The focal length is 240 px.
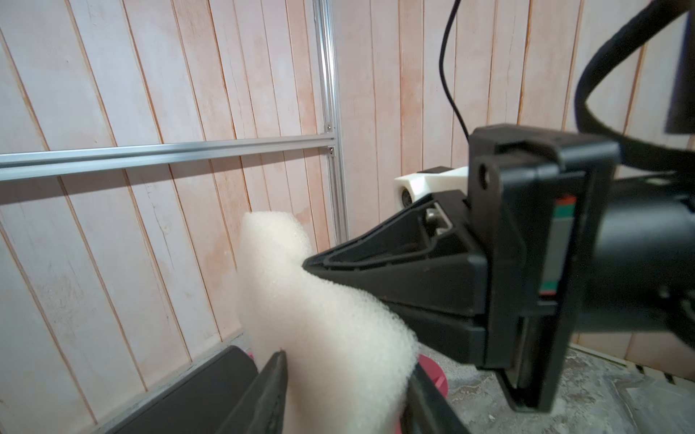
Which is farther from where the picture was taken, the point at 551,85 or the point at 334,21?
the point at 334,21

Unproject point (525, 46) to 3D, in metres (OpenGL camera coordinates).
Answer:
(0.319, 0.284, -0.420)

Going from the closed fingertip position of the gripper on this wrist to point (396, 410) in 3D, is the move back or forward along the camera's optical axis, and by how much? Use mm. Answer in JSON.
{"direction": "back", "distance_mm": 20}

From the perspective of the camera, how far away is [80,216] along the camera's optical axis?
1.205 ft

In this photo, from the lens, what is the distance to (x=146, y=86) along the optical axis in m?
0.410

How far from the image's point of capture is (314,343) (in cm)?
8.4

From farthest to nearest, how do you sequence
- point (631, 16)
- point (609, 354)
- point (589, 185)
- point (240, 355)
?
point (609, 354) > point (631, 16) > point (240, 355) > point (589, 185)

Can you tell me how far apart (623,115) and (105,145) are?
800 millimetres

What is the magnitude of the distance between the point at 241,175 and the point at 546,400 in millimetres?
573

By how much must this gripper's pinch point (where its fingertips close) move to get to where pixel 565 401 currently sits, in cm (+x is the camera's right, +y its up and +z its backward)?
(31.8, -18.7, -24.7)

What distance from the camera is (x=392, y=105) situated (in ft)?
1.948

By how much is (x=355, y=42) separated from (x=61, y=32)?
1.746 ft

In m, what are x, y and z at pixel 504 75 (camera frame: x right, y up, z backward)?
(0.301, 0.254, -0.448)

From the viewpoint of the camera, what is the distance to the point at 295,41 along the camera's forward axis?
23.65 inches

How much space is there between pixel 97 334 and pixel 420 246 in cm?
53.8

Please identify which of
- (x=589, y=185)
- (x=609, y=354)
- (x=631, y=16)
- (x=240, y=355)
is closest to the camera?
(x=589, y=185)

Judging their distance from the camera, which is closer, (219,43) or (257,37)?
(219,43)

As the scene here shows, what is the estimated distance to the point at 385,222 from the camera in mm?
116

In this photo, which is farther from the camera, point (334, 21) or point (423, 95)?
point (334, 21)

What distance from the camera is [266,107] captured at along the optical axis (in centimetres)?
57.0

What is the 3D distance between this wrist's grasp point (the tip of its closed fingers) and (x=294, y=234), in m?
0.060

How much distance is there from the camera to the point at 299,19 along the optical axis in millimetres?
598

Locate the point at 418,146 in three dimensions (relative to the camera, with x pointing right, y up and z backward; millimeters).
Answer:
(184, 170, -582)

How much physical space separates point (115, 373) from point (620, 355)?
88.0 centimetres

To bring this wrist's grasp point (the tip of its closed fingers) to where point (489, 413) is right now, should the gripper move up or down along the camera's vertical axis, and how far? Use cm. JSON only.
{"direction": "down", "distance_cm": 19.8}

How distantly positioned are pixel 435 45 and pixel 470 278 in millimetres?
583

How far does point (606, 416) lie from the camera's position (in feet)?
1.055
